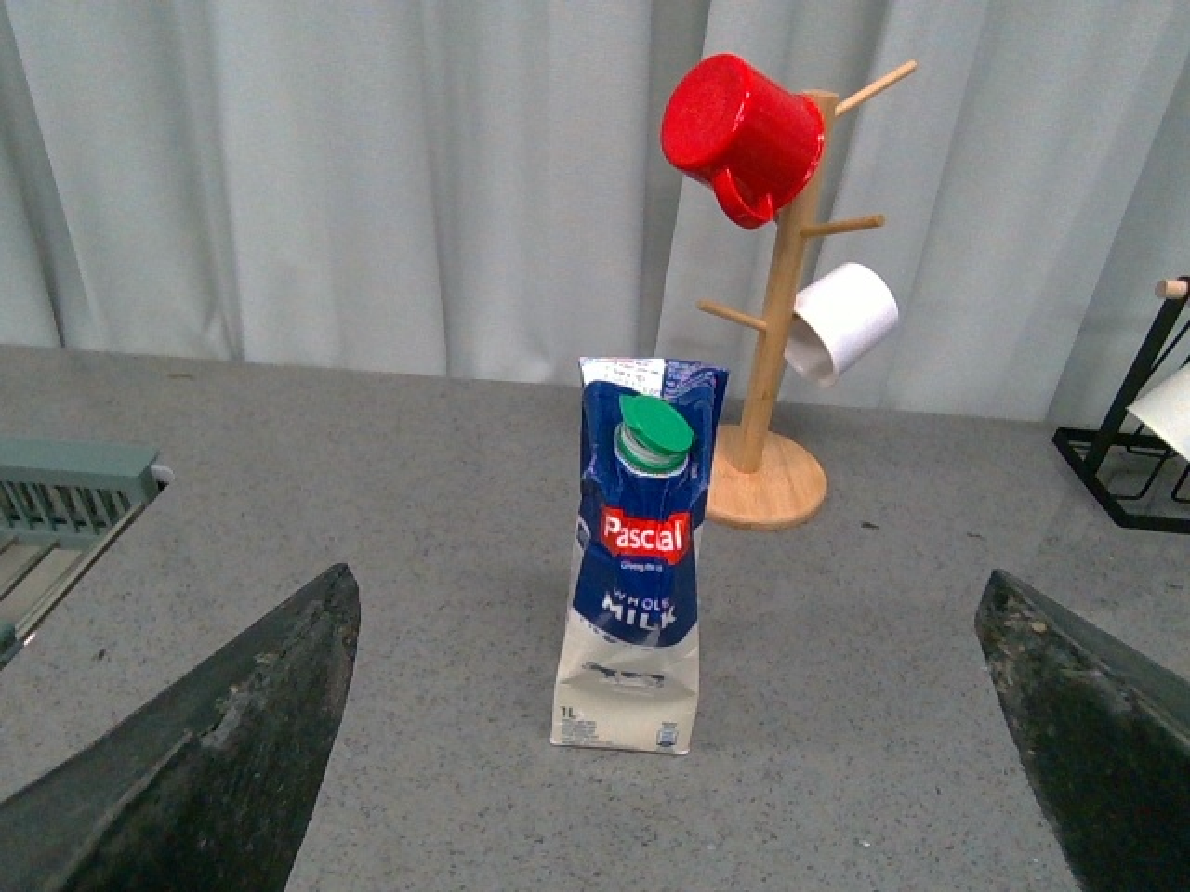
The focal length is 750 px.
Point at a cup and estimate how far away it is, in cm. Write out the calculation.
Position in the image: (845, 311)
Endpoints: (789, 363), (881, 279)
Size in the image = √((881 − 789)² + (363 − 279)²) = 125 px
Physical size ≈ 8.8 cm
Depth = focal length × physical size ÷ size in the image = 750 × 8.8 ÷ 125 = 52.8 cm
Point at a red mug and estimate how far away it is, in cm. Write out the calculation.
Position in the image: (746, 134)
Endpoints: (683, 78), (802, 188)
Size in the image = √((802 − 683)² + (188 − 78)²) = 162 px
Physical size ≈ 9.2 cm
Depth = focal length × physical size ÷ size in the image = 750 × 9.2 ÷ 162 = 42.6 cm
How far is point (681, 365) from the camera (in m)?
0.328
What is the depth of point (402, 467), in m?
0.597
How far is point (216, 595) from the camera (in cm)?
47.1
